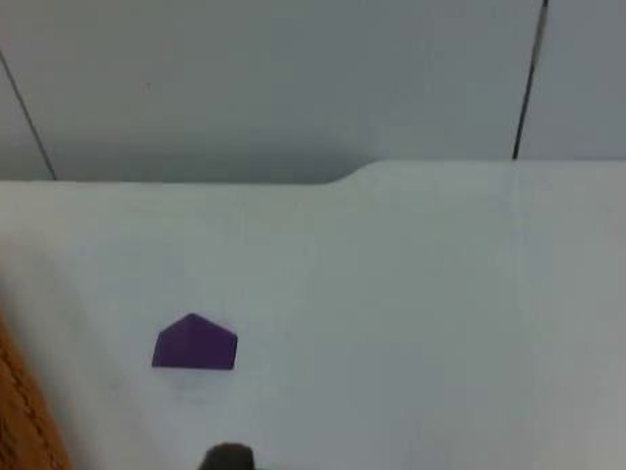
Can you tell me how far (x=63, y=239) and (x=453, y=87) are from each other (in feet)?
1.09

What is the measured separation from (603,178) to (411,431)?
11.17 inches

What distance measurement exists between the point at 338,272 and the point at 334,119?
5.12 inches

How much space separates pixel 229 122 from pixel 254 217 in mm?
82

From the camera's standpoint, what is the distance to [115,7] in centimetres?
60.2

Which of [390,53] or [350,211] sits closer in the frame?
[390,53]

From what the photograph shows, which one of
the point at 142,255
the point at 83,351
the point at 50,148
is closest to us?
the point at 83,351

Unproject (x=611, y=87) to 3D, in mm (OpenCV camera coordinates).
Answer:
(222, -110, 634)

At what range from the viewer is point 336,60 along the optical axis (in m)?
0.63

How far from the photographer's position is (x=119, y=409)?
0.56 metres

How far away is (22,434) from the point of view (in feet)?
1.71

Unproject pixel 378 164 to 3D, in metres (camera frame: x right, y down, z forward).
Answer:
(0.056, -0.060, 0.711)

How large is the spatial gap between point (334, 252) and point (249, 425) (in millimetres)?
162

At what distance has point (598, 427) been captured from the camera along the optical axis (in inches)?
21.06

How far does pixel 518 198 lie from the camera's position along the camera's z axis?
0.67 m

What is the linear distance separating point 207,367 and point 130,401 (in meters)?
0.06

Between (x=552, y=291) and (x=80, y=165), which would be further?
(x=80, y=165)

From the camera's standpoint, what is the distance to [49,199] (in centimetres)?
70.3

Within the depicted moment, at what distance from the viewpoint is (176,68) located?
64.4 centimetres

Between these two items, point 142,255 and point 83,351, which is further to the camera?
point 142,255

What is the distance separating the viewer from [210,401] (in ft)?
1.84

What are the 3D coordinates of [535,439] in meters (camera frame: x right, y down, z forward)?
(0.143, 0.132, 0.531)

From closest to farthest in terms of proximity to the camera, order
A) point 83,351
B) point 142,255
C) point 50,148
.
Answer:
1. point 83,351
2. point 142,255
3. point 50,148
